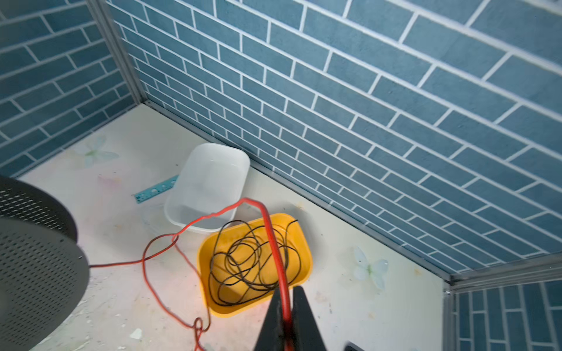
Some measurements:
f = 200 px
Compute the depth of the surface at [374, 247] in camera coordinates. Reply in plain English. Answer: 58.0cm or so.
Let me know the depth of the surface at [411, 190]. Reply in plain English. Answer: Depth: 46.2cm.
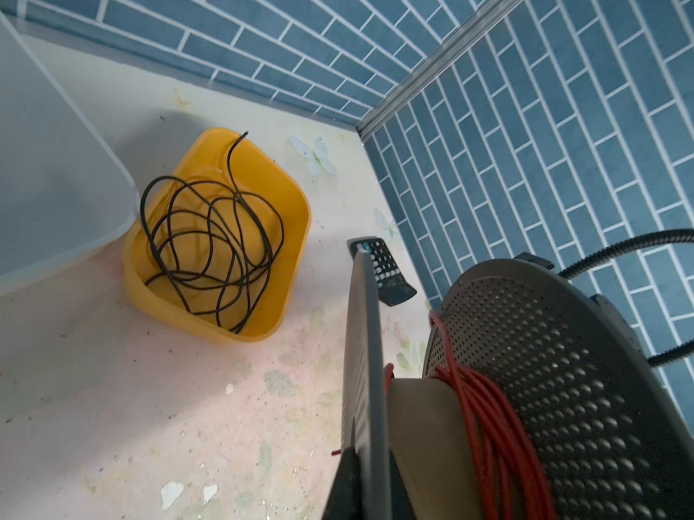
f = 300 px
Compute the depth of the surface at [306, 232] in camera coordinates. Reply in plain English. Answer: 43.8cm or so.
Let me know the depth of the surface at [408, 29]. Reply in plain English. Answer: Depth: 61.8cm.
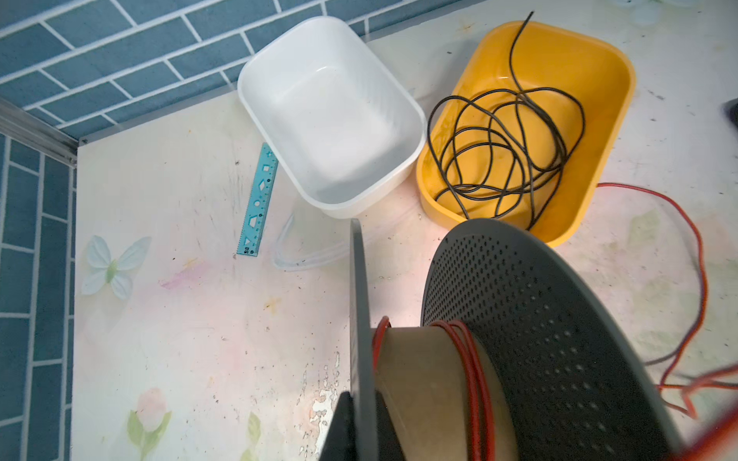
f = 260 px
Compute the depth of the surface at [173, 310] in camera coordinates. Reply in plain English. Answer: 33.4cm or so.
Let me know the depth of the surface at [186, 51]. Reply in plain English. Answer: Depth: 40.2cm.
